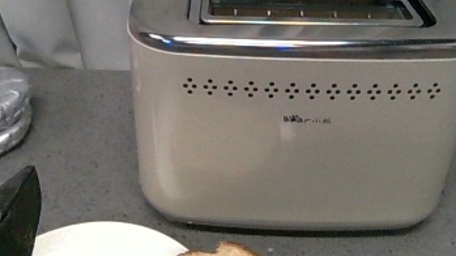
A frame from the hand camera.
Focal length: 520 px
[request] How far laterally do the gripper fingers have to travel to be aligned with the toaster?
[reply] 58 millimeters right or so.
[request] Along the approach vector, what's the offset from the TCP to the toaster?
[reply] Something like 213 millimeters.
